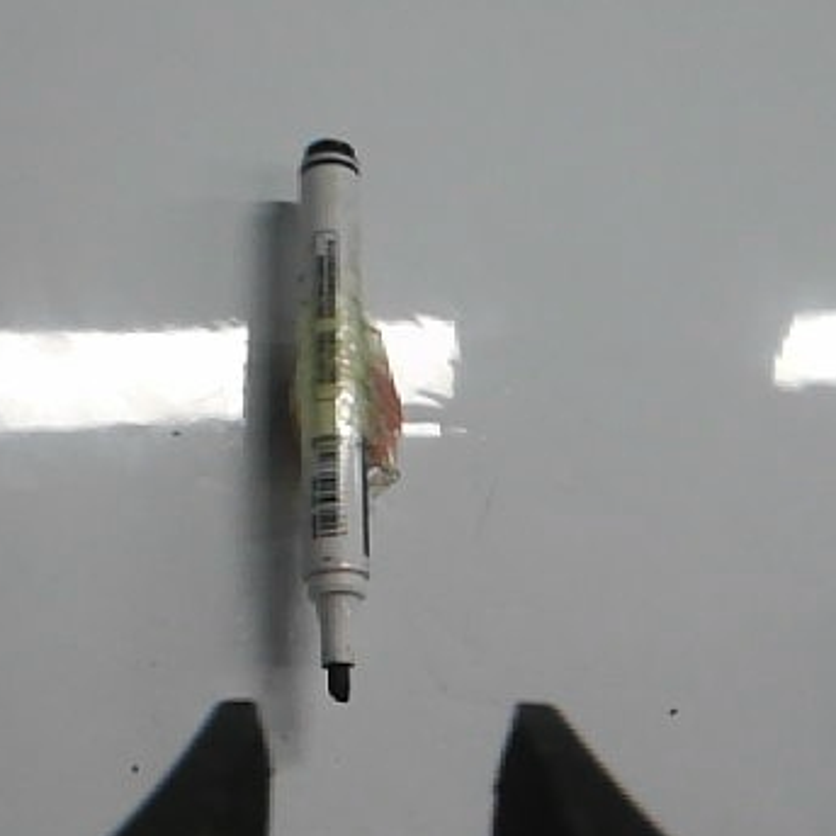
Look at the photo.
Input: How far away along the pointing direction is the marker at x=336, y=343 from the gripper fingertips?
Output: Approx. 15.9 cm
